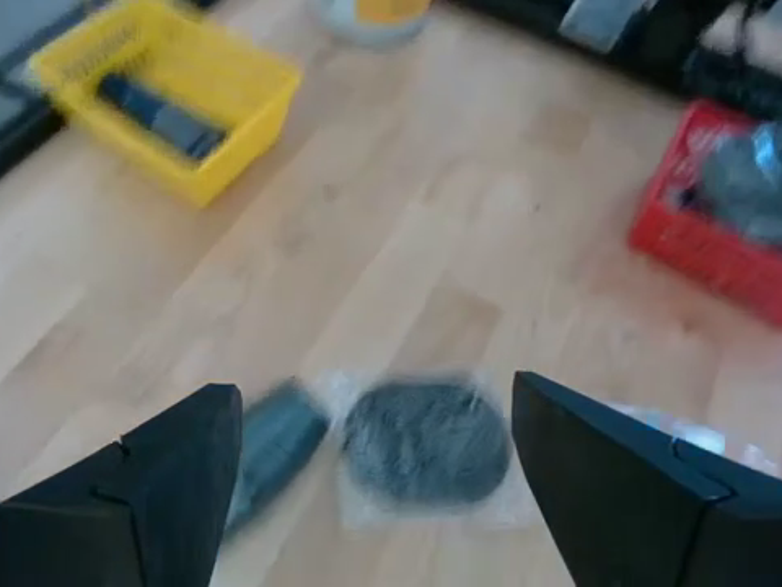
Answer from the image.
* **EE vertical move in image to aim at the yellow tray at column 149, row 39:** Up.
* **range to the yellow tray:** 412 mm.
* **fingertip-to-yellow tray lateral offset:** 150 mm left.
